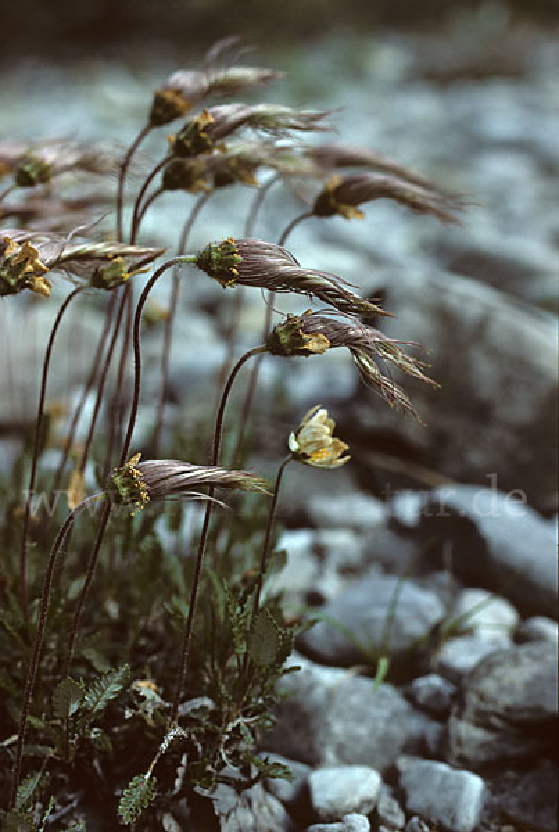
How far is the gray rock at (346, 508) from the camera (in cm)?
76.0
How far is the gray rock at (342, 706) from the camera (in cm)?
61.3
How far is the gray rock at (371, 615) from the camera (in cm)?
65.3
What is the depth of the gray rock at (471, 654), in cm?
65.3
